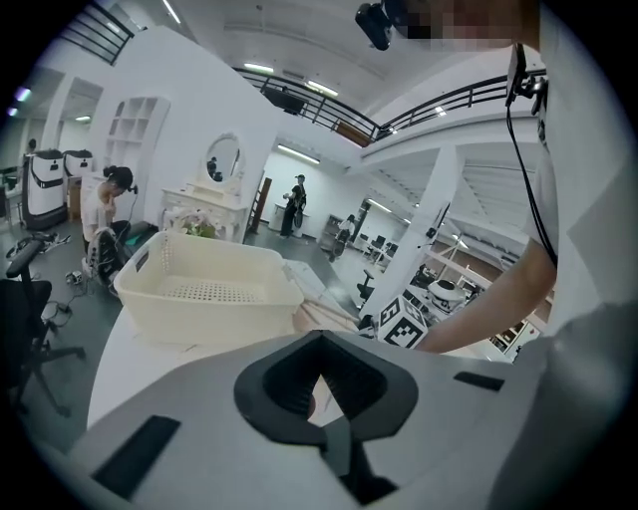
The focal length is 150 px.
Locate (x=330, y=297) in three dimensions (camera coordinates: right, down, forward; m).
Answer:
(0.053, 0.180, 0.658)

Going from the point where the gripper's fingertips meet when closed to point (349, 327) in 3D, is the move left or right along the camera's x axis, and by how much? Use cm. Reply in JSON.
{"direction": "right", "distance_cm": 10.5}

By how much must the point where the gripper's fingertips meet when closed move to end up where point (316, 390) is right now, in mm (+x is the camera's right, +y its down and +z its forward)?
(-12, 244, 159)

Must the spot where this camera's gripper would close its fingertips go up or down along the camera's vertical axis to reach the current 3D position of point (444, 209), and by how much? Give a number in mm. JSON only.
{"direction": "up", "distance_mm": 539}

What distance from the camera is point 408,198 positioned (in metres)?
3.81

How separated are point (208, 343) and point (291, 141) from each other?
14.819 ft

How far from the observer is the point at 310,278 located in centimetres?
74.3

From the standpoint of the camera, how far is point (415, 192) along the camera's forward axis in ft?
11.82

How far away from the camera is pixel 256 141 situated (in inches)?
61.92

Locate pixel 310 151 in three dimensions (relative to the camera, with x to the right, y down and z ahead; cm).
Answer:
(-22.5, -298.9, 375.8)

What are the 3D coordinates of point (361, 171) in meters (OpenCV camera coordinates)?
(1.123, -2.243, 3.563)

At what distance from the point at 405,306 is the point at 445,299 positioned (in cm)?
135.5

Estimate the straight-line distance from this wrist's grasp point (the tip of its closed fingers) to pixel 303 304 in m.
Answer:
0.45

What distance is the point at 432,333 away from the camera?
0.758 feet

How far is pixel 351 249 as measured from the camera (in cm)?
509.8

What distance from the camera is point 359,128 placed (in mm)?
2956

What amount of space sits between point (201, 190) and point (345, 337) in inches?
88.21

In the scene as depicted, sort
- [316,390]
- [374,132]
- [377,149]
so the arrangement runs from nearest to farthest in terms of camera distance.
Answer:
[316,390] < [377,149] < [374,132]

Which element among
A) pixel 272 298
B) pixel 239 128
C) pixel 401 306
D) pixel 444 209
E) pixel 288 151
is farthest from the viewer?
pixel 288 151

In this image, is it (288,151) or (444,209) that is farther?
(288,151)

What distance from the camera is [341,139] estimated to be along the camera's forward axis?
9.753ft

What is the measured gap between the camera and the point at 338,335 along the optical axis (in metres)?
0.10

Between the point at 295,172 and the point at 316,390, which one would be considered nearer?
the point at 316,390

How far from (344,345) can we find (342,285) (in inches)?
106.60

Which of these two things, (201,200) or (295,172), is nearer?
(201,200)

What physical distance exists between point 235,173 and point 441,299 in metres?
2.67

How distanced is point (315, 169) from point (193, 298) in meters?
4.62
